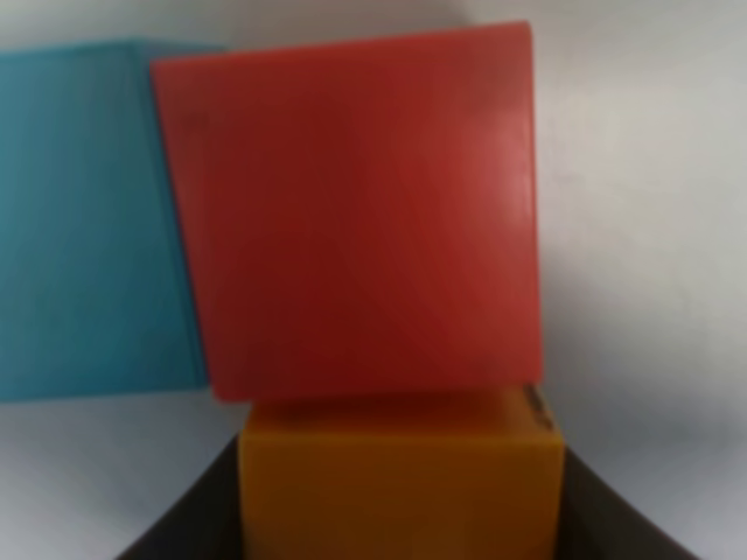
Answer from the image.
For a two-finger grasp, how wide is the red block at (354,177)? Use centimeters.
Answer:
My estimate is 4.1 centimeters.
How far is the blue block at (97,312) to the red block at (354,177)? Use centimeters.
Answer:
approx 3.8 centimeters
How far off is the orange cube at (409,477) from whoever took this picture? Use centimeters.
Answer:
Looks like 9.1 centimeters.
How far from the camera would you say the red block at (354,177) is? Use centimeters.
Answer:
The depth is 8.1 centimeters.
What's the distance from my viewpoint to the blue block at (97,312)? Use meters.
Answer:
Around 0.091 meters.
